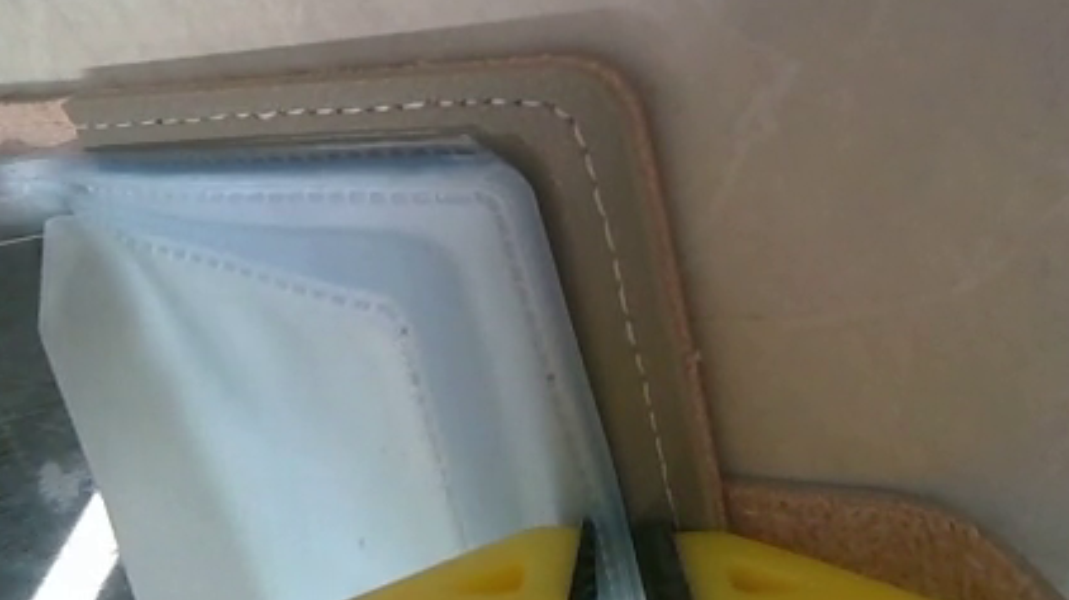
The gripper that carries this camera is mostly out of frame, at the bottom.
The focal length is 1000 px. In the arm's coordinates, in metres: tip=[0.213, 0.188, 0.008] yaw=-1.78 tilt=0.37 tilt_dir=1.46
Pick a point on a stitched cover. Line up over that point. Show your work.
Stitched cover: at (626, 221)
Spot straight below the gripper: (629, 573)
Gap right in the picture ≈ -0.001 m
Gap up in the picture ≈ 0.037 m
Picture right, in the arm's axes = (cos(yaw), sin(yaw)) = (cos(-1.78), sin(-1.78)) = (-0.208, -0.978)
Picture up, in the arm's axes = (-sin(yaw), cos(yaw)) = (0.978, -0.208)
Move = gap right × picture right + gap up × picture up = -0.001 × (-0.208, -0.978) + 0.037 × (0.978, -0.208) = (0.036, -0.007) m
Target = tip + move = (0.213, 0.188) + (0.036, -0.007) = (0.249, 0.181) m
Distance to move = √(0.036² + (-0.007)²) = 0.037 m
Lined up before the move (within 0.02 m)? 0.037 ≥ 0.02, so no
